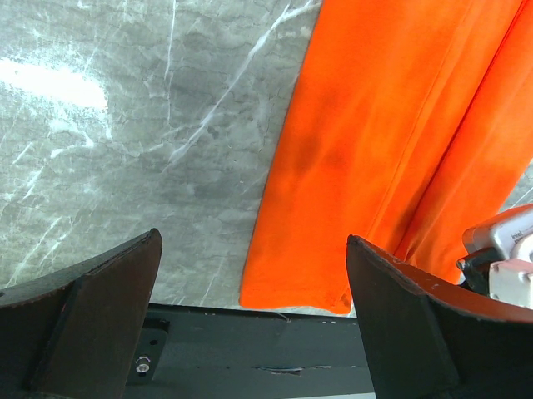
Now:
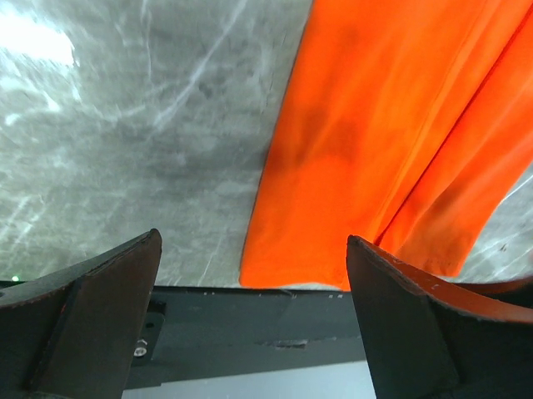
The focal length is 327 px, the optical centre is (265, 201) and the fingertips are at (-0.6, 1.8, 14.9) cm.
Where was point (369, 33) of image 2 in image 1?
[347, 91]
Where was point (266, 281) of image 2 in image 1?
[264, 302]
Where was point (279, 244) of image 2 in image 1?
[275, 267]
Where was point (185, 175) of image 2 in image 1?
[193, 203]
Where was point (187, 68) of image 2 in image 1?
[199, 114]
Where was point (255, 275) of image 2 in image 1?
[254, 296]
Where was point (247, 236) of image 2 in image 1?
[247, 258]
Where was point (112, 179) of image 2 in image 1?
[131, 204]
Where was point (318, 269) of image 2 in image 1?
[312, 293]
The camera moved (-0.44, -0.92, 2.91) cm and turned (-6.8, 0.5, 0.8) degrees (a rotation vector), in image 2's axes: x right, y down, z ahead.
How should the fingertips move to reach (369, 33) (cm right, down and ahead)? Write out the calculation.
Match in image 1: (347, 91)
Lens distortion: small
With the camera's turn undone = (347, 91) rotated by (6.8, -0.5, -0.8) degrees = (346, 45)
Disparity in x = 346 − 369 = -23 px
Pixels from centre = 346 − 265 = 81 px
Depth = (focal length × move right − pixels from centre × move ahead) / disparity = (327 × (-0.44) − 81 × 2.91) / (-23) = (-143.88 − 235.71) / (-23) = -379.59 / (-23) = 16.5 cm
Right of the camera = (x − centre x) × depth / focal length = (369 − 265) × 16.5 / 327 = 5.2 cm
Down from the camera = (y − centre y) × depth / focal length = (33 − 201) × 16.5 / 327 = -8.5 cm
From the fingertips = (right, down, depth) − fingertips = (5.2, -8.5, 16.5) − (-0.6, 1.8, 14.9) = (5.8, -10.3, 1.6) cm
Would the fingertips close on that exact spot? no
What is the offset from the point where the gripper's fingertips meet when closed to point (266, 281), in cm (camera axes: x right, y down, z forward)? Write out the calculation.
Match in image 1: (264, 302)
Lens distortion: small
With the camera's turn undone = (264, 302) rotated by (6.8, -0.5, -0.8) degrees = (262, 261)
Disparity in y = 261 − 281 = -20 px
Pixels from centre = 261 − 201 = 60 px
Depth = (focal length × move down − pixels from centre × move ahead) / disparity = (327 × (-0.92) − 60 × 2.91) / (-20) = (-300.84 − 174.6) / (-20) = -475.44 / (-20) = 23.8 cm
Right of the camera = (x − centre x) × depth / focal length = (266 − 265) × 23.8 / 327 = 0.1 cm
Down from the camera = (y − centre y) × depth / focal length = (281 − 201) × 23.8 / 327 = 5.8 cm
From the fingertips = (right, down, depth) − fingertips = (0.1, 5.8, 23.8) − (-0.6, 1.8, 14.9) = (0.7, 4.0, 8.9) cm
Would the fingertips close on that exact spot? no
